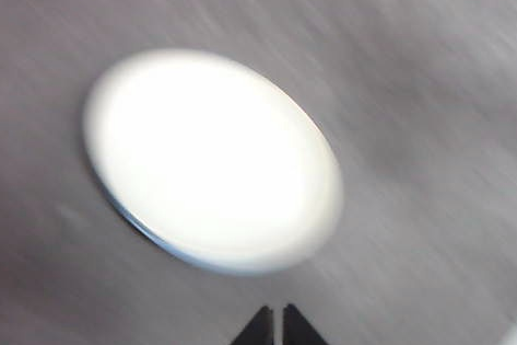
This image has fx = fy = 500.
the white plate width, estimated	9.8 inches
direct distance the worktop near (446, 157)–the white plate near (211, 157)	10.9 inches
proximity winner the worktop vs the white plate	the white plate
